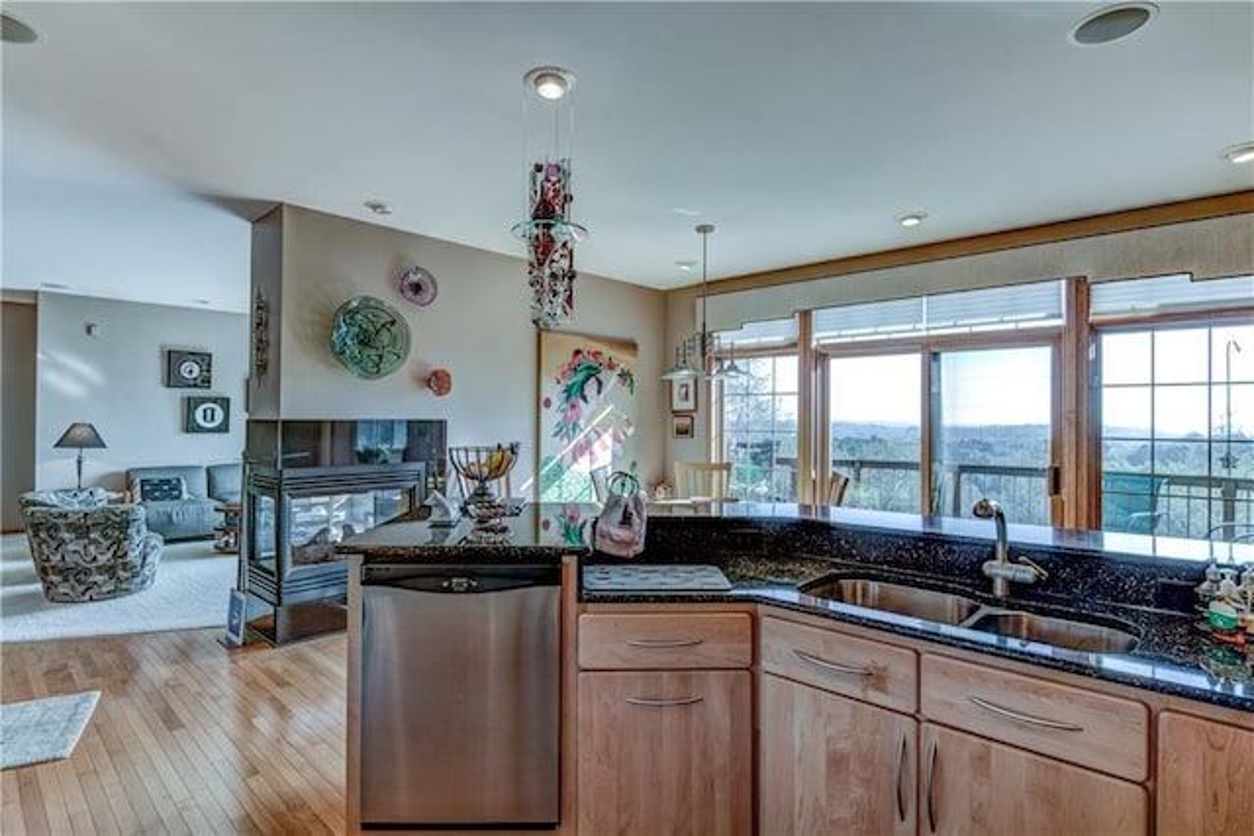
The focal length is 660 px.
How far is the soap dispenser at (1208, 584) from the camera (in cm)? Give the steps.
Edge pixels: (1214, 562), (1201, 607)
True size ≈ 12.0 cm
Size in the image = sqrt((1214 - 1201)^2 + (607 - 562)^2) = 47 px
Distance from the camera = focal length * true size / size in the image = 660 * 12.0 / 47 = 168.5 cm
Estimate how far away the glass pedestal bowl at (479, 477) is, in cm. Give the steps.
Edge pixels: (448, 455), (518, 455)
True size ≈ 26.2 cm
Size in the image = 518 - 448 = 70 px
Distance from the camera = focal length * true size / size in the image = 660 * 26.2 / 70 = 247.0 cm
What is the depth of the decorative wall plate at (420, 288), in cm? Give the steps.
Edge pixels: (397, 286), (438, 286)
True size ≈ 30.0 cm
Size in the image = 438 - 397 = 41 px
Distance from the camera = focal length * true size / size in the image = 660 * 30.0 / 41 = 482.9 cm
